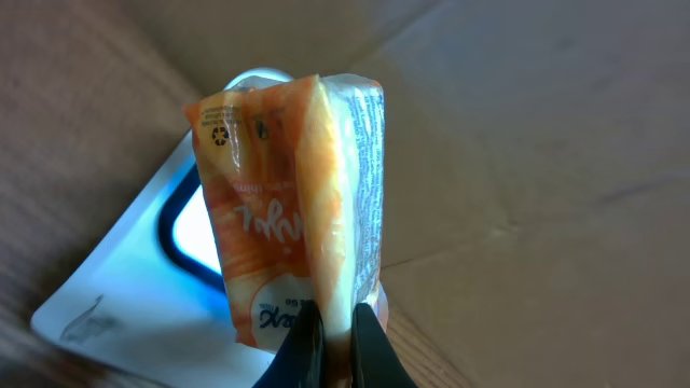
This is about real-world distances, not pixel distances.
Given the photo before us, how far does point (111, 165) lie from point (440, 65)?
17.4cm

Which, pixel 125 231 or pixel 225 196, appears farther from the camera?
pixel 125 231

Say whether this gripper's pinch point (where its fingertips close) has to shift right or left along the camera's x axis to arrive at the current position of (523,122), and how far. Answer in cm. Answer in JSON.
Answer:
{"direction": "right", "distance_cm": 9.7}

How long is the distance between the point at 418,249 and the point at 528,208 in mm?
84

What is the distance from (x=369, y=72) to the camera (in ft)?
0.647

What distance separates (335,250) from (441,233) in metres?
0.196

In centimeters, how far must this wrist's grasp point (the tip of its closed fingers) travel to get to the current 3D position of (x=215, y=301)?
4.8

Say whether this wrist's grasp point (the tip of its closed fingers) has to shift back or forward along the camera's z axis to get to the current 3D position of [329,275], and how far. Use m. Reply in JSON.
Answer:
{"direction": "back", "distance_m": 0.024}

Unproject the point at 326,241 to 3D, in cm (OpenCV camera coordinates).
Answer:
(-0.3, 1.0, 6.8)

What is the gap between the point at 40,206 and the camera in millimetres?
144

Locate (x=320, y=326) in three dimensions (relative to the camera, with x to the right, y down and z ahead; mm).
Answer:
(-5, 30, 79)

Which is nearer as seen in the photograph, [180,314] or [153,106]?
[180,314]

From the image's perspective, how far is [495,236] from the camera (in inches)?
9.31

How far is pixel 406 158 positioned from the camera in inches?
8.79

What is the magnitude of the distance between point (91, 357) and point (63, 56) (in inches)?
5.66

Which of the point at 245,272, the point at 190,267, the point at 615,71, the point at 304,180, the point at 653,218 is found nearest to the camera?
the point at 304,180

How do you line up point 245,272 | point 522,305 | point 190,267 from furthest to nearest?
point 522,305 → point 190,267 → point 245,272

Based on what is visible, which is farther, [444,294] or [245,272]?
[444,294]

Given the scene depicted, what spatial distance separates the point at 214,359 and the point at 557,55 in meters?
0.199

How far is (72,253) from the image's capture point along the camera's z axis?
0.479ft

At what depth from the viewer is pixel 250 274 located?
0.296 feet

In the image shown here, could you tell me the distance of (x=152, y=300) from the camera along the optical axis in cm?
11.2

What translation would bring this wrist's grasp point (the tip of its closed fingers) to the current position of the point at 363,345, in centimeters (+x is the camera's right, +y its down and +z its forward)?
(0.5, -0.5, -2.7)

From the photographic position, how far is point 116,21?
0.202 metres

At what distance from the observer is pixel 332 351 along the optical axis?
0.076 m

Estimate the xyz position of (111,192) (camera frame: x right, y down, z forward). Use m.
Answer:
(-0.110, 0.000, 0.166)

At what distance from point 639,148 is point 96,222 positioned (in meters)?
0.264
